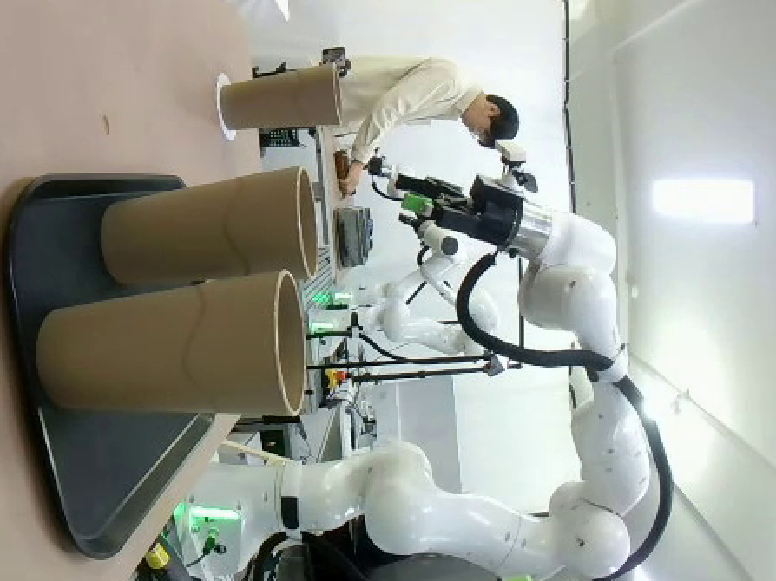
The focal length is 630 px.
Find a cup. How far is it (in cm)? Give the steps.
Pixel: (212, 347)
Opposite edges: (170, 290), (170, 410)
Apparent size = 410 - 290 = 120 px
Physical size ≈ 7.0 cm
Depth = focal length × physical size / apparent size = 630 × 7.0 / 120 = 36.8 cm
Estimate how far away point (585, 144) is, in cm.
400.4
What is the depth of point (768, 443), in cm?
222.8
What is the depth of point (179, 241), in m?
0.434
